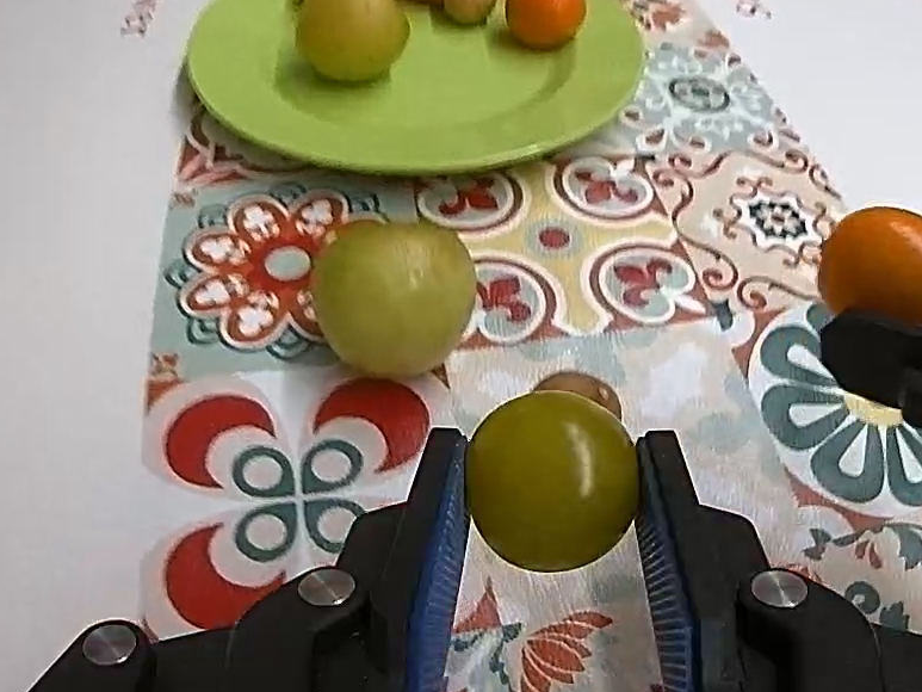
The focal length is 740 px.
[request] For an arm entering from the right edge of the camera's view, which of the big pale green fruit at (396, 297) or the small green fruit at (551, 482) is first in line?
[reply] the small green fruit
[request] Would a stick that only spans the distance from the camera to the small green fruit at (551, 482) be long enough to touch the big pale green fruit at (396, 297) from the camera?
[reply] no
[request] To move the view from the small green fruit at (551, 482) over to the big pale green fruit at (396, 297), should the camera pan left or right?
[reply] left
[request] If the image is read out row by row starting from the top, is the small green fruit at (551, 482) reached before the big pale green fruit at (396, 297)?
[reply] no
[request] Does the big pale green fruit at (396, 297) fail to be farther from the camera than the small green fruit at (551, 482)?
[reply] no
